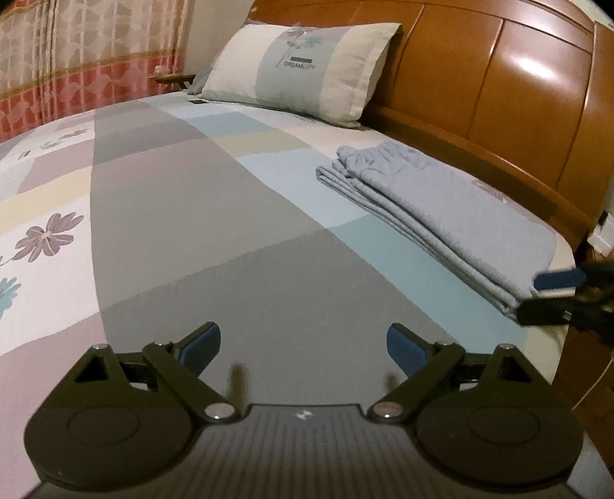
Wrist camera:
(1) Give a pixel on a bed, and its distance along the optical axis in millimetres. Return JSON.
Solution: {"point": [215, 238], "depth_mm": 276}
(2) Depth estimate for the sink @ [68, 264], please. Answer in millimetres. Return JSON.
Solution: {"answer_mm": null}
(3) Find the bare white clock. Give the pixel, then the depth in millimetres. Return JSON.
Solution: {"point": null, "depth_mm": null}
